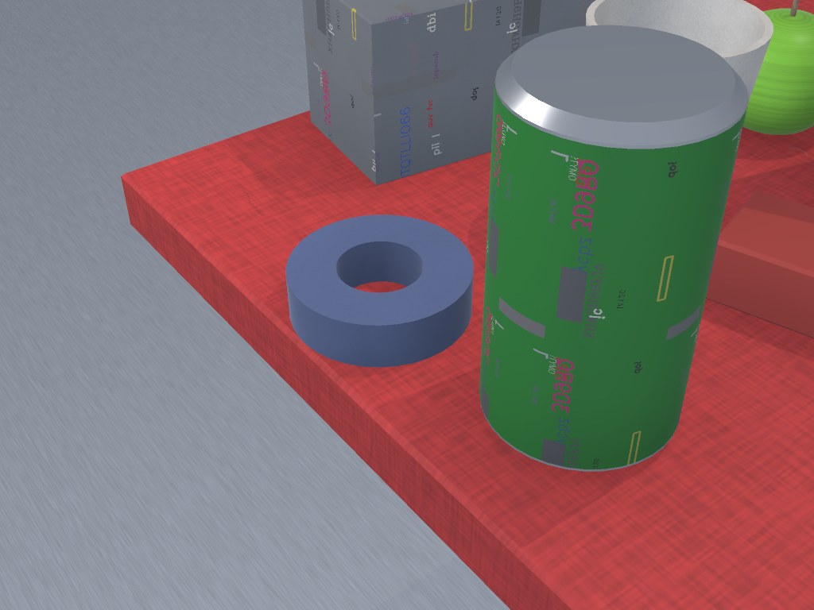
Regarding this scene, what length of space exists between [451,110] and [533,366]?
18.7 cm

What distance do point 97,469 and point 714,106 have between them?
1.328 metres

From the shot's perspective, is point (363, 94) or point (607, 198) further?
point (363, 94)

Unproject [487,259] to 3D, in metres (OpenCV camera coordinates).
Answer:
(0.024, -0.014, 0.307)

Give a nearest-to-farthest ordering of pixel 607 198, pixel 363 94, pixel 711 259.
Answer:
pixel 607 198 < pixel 711 259 < pixel 363 94

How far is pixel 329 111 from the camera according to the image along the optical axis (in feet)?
1.574

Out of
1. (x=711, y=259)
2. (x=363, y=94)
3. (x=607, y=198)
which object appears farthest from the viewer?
(x=363, y=94)

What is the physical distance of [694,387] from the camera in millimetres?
355

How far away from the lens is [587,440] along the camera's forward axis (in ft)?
1.021

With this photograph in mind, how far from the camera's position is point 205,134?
2.204m

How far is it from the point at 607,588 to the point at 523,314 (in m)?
0.080

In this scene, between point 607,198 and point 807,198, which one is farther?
point 807,198

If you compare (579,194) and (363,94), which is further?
(363,94)

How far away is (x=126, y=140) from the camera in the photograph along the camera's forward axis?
2185 millimetres

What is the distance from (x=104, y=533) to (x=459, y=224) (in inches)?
42.13

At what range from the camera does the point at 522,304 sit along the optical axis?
0.960ft

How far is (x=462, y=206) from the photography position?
445 millimetres

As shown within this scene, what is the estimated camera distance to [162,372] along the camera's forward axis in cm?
160.9

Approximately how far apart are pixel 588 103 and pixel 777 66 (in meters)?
0.237

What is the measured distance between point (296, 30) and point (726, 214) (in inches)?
91.35

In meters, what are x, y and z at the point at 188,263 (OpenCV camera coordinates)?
(-0.093, -0.018, 0.440)

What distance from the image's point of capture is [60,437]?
1.500m

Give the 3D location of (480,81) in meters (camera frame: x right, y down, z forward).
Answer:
(0.032, -0.098, 0.455)
